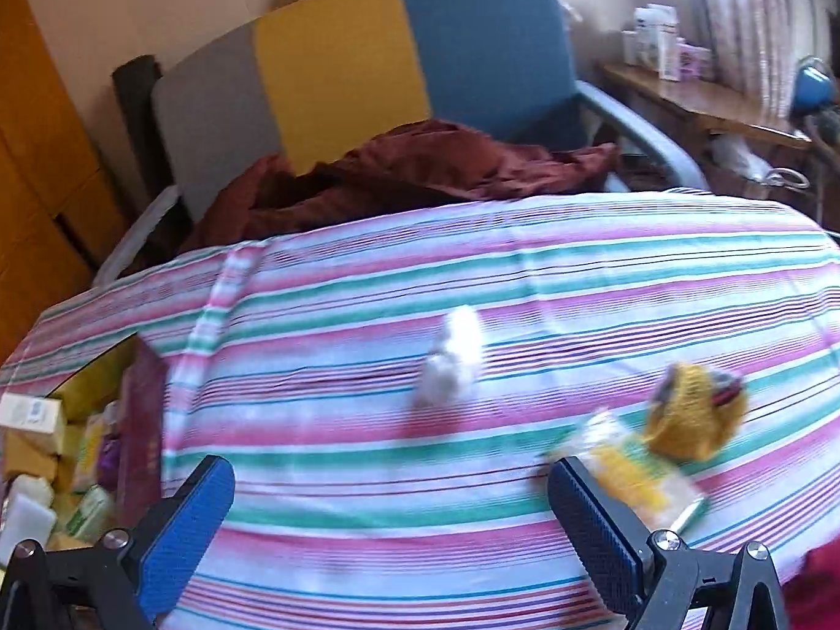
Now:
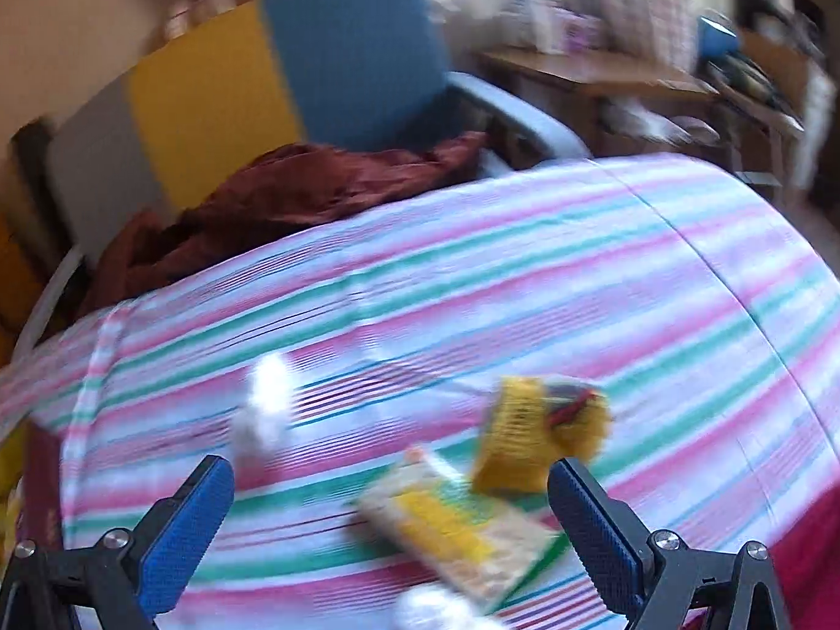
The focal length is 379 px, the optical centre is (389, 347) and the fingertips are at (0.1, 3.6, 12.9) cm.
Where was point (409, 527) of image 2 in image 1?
[604, 477]
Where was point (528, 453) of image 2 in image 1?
[698, 423]
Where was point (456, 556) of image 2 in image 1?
[640, 504]
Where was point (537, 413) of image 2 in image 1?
[705, 393]
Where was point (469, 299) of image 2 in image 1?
[628, 294]
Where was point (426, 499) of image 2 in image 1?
[615, 454]
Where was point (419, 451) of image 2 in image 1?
[605, 413]
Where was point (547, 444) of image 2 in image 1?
[711, 419]
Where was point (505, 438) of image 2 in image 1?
[681, 409]
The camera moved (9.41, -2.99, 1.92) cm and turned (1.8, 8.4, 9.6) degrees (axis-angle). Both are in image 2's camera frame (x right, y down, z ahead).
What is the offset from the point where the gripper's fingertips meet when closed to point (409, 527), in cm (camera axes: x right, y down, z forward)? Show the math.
Match in image 1: (604, 477)
Lens distortion: too large to triangulate
Estimated depth ≈ 17.5 cm
Right of the camera ≈ 1.0 cm
Down from the camera ≈ 9.0 cm
Offset = (right, down, depth) - fingertips = (1.0, 9.0, 17.5) - (0.1, 3.6, 12.9) = (0.9, 5.4, 4.6) cm
Between the fingers? no
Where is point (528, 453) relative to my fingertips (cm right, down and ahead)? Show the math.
Match in image 1: (698, 423)
Lens distortion: too large to triangulate
Estimated depth ≈ 17.2 cm
Right of the camera ≈ 6.8 cm
Down from the camera ≈ 5.2 cm
Offset = (right, down, depth) - fingertips = (6.8, 5.2, 17.2) - (0.1, 3.6, 12.9) = (6.7, 1.6, 4.3) cm
Between the fingers? no
